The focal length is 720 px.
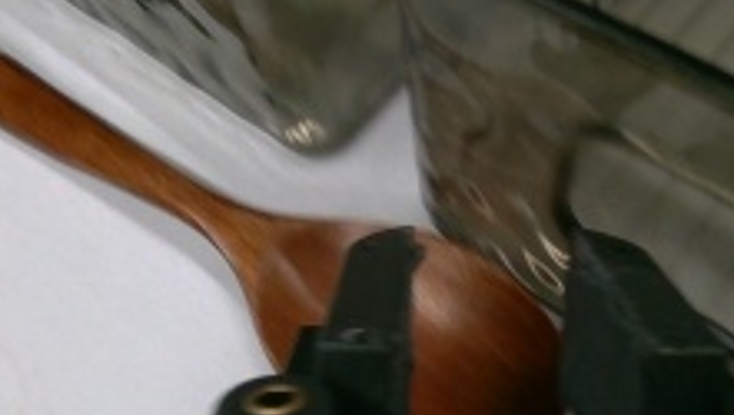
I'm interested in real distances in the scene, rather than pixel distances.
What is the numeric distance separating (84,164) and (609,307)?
13.4 centimetres

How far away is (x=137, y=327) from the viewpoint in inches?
6.01

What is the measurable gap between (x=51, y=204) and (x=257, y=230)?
6.2 centimetres

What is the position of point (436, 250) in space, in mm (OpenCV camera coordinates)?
(12, 7, 121)

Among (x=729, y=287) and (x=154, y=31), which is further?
(x=154, y=31)

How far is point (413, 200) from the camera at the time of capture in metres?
0.159

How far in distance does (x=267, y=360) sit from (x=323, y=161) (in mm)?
50

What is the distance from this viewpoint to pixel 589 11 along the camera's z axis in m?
0.078

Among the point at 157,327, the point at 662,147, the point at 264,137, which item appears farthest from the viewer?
the point at 264,137

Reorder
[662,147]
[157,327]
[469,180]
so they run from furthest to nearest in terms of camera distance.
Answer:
[157,327] → [469,180] → [662,147]

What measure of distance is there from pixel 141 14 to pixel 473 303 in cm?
10.9

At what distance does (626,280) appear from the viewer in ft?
0.274

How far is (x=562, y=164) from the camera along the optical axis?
0.101m

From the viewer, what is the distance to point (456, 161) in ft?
0.406

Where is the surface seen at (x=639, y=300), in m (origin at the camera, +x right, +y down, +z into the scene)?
(0.031, 0.010, 0.078)

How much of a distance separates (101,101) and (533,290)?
0.393 ft

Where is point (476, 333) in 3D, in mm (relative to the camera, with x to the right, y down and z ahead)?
(17, 19, 107)

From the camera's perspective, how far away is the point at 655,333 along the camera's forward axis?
0.234 ft

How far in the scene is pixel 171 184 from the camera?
16.5 cm

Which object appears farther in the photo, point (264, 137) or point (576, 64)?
point (264, 137)

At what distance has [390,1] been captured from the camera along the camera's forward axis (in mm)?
152

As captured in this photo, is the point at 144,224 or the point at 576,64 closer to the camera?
the point at 576,64

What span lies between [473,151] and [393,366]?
5.4 cm
